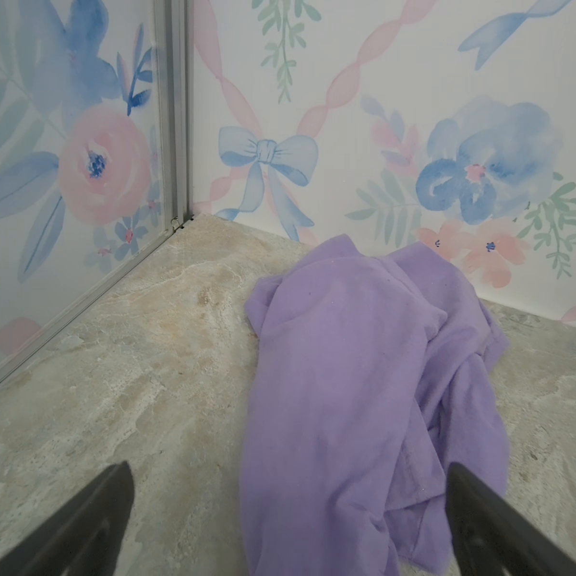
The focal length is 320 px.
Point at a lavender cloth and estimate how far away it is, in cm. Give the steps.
Location: (381, 339)
Endpoints: (248, 405), (495, 405)
Apparent span = 495 - 248 = 247 px
True span: about 17.5 cm
Distance = focal length * true span / apparent span = 320 * 17.5 / 247 = 22.7 cm
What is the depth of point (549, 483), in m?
0.26
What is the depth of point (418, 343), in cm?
23.6
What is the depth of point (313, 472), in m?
0.19
